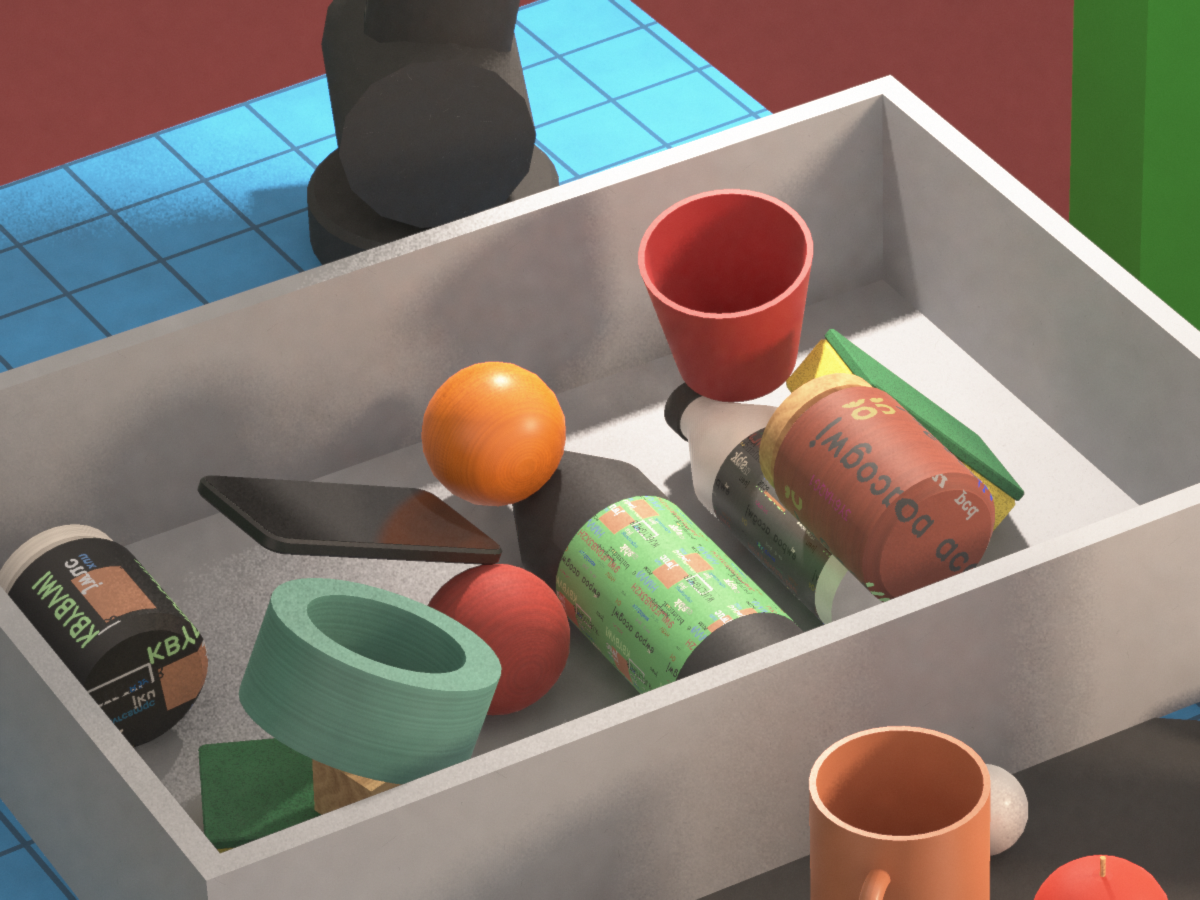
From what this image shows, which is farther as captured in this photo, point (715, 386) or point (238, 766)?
point (715, 386)

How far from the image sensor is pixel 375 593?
8.286ft

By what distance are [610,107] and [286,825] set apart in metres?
0.70

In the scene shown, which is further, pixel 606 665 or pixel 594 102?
pixel 594 102

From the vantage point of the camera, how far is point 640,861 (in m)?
2.50

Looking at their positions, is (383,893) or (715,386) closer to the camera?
(383,893)

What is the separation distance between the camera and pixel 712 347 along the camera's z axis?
272.7 cm

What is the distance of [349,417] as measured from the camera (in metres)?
2.80

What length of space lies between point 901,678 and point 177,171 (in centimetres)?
69.8

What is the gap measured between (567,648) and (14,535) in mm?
297

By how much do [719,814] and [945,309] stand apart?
465 millimetres

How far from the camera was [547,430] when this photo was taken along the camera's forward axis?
2656mm

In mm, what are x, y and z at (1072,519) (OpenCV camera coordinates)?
(237, 35, 2761)

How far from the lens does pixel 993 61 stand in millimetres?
4376

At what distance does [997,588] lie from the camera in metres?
2.53

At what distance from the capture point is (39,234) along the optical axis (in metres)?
3.01

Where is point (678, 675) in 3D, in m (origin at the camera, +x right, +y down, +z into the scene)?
(0.037, 0.106, 2.577)
